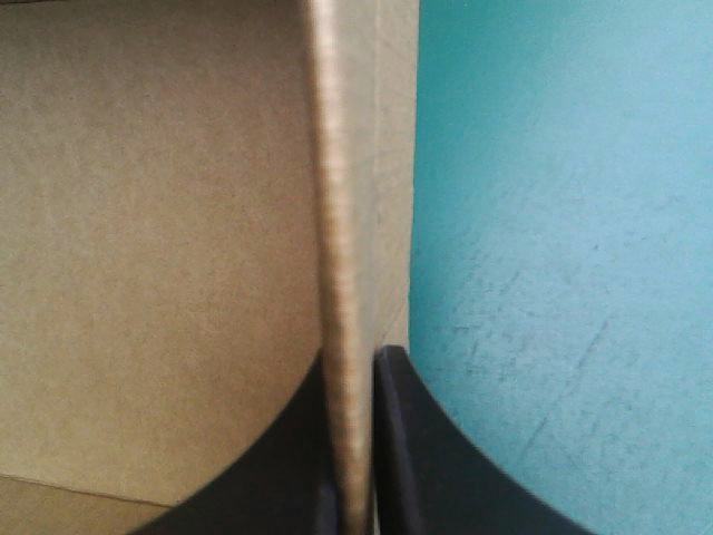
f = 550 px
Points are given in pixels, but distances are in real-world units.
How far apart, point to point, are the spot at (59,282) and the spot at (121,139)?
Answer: 0.055 m
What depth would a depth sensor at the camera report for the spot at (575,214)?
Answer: 0.289 m
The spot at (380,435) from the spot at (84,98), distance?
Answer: 0.143 m
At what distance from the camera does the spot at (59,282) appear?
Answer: 0.189 m
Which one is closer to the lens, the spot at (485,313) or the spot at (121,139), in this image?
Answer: the spot at (121,139)
